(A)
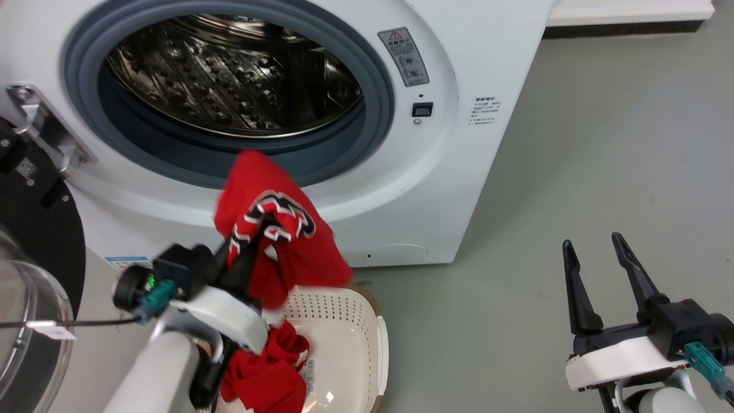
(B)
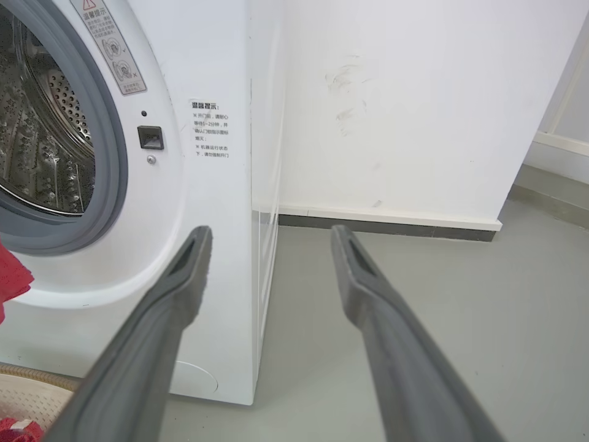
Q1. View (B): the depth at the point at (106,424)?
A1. roughly 0.052 m

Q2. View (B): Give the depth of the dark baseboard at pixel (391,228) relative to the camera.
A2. roughly 0.972 m

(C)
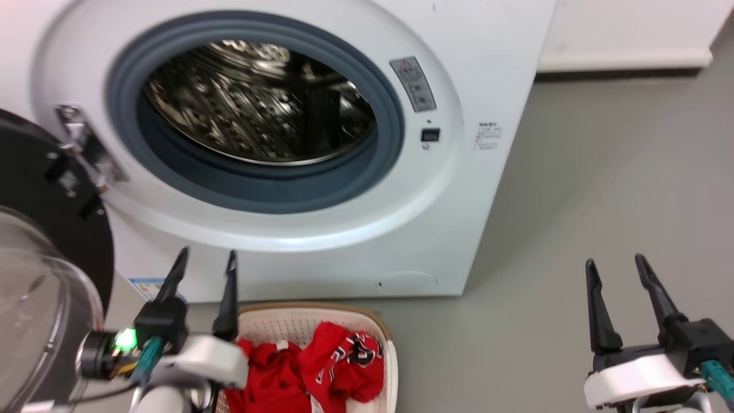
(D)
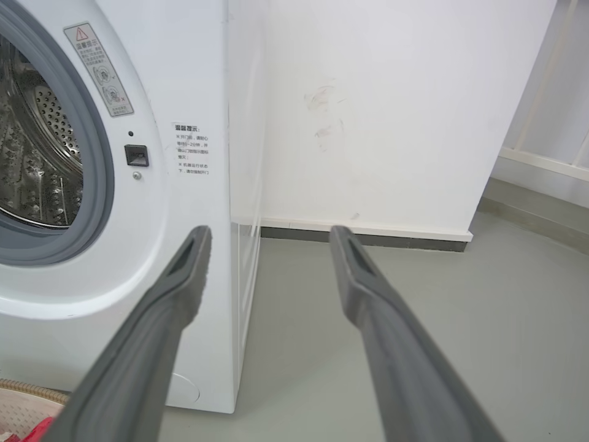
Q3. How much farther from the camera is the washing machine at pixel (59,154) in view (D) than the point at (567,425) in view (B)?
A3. 0.154 m

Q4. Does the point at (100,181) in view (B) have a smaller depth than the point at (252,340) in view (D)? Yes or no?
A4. yes

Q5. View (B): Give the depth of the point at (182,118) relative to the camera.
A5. roughly 0.246 m

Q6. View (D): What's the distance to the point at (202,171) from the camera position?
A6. roughly 0.286 m

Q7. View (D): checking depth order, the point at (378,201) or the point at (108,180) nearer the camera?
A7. the point at (108,180)

